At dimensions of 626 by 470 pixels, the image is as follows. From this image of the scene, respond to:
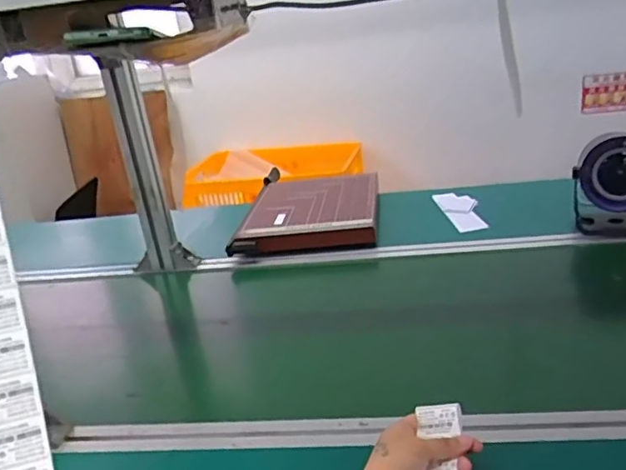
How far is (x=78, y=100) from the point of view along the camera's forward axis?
7.742 ft

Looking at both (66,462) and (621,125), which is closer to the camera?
(66,462)

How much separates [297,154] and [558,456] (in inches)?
75.93

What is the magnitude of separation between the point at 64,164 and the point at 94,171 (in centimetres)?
11.5

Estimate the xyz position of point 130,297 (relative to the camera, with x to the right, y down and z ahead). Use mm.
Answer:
(-315, 107, 1031)

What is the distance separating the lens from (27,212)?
2.296 m

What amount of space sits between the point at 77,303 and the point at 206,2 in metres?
0.658

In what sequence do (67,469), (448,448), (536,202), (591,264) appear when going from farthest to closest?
(536,202), (591,264), (67,469), (448,448)

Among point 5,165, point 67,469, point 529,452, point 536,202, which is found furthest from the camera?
point 5,165

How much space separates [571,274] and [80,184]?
2057 millimetres

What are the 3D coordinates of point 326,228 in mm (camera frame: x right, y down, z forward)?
(25, -11, 1022)

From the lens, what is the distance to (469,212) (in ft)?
3.586

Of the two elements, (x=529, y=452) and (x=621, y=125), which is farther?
(x=621, y=125)

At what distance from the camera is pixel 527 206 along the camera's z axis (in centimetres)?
108.2

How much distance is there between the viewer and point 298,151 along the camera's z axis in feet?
7.772

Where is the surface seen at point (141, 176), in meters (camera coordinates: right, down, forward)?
(-0.280, -0.097, 0.980)

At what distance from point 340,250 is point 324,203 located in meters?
0.200

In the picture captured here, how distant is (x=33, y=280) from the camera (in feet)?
3.500

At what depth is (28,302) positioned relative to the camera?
103.6 cm

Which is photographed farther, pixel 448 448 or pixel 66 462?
pixel 66 462

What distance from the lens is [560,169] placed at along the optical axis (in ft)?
8.773

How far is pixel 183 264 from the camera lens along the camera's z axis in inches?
40.56

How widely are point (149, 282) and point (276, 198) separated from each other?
300 mm
